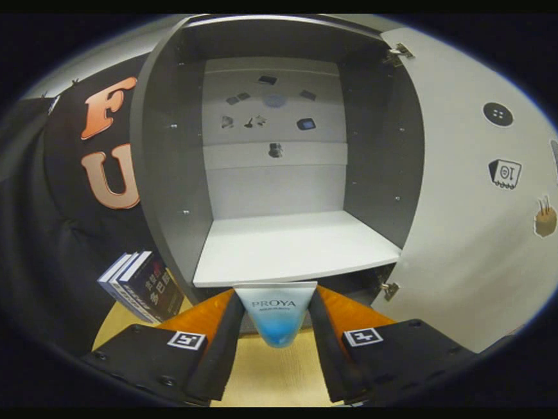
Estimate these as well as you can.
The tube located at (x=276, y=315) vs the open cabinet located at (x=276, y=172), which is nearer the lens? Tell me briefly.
Closer: the tube
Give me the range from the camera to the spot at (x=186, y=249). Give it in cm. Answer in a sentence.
It's roughly 28.5 cm from the lens.
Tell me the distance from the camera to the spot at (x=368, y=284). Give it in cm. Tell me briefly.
Approximately 48.1 cm.
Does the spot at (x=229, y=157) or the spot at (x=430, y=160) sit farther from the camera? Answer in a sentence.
The spot at (x=229, y=157) is deeper.
